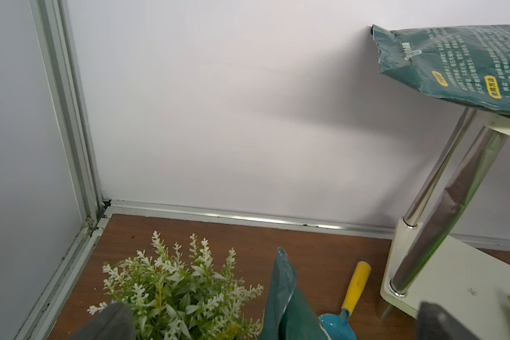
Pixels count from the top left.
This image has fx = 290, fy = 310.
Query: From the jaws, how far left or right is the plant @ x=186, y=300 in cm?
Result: Left 7.1 cm.
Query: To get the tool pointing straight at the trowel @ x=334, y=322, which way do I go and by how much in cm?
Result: Right 9.6 cm / down 33.1 cm.
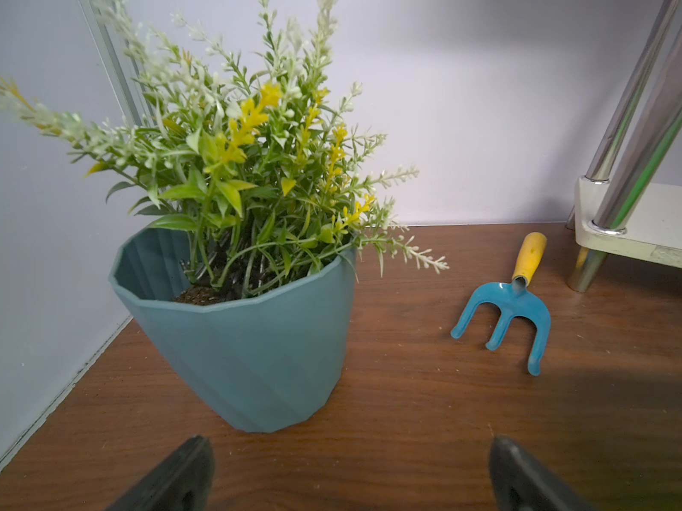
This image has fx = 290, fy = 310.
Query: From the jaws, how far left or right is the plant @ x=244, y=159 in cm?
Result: Left 4.0 cm.
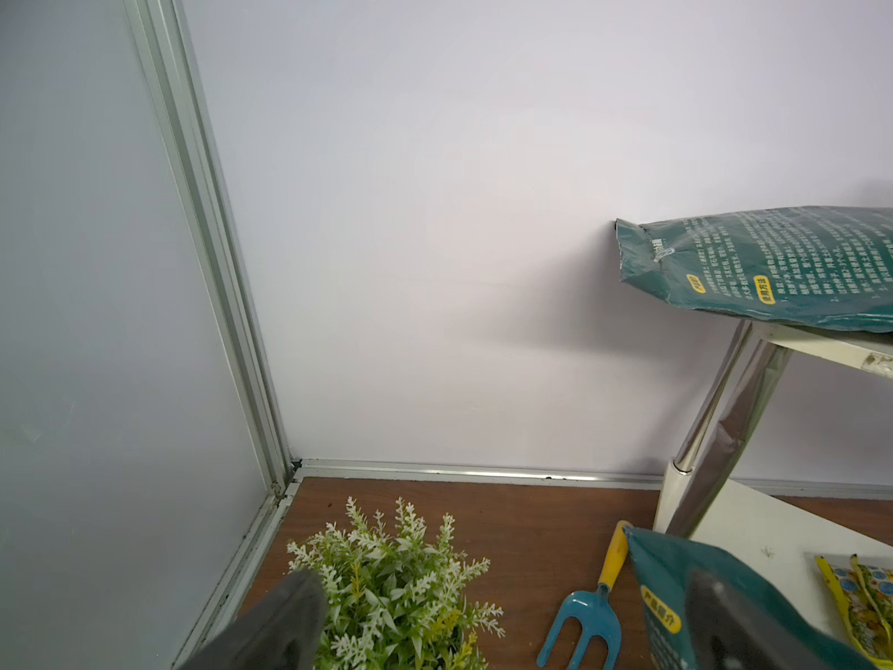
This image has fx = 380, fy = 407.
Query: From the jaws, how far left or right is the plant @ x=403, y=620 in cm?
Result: Left 6.2 cm.
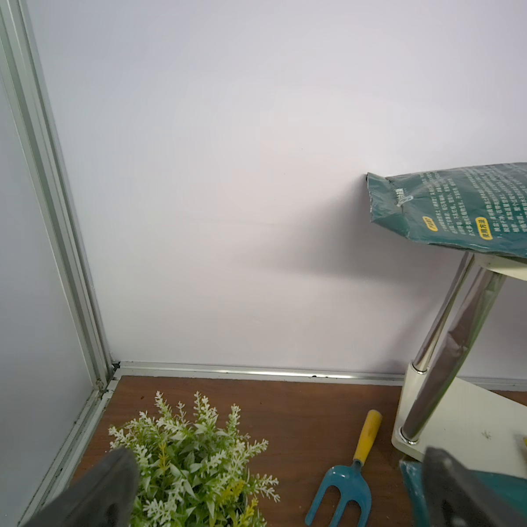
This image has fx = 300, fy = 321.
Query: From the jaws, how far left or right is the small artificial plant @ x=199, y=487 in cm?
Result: Left 6.2 cm.
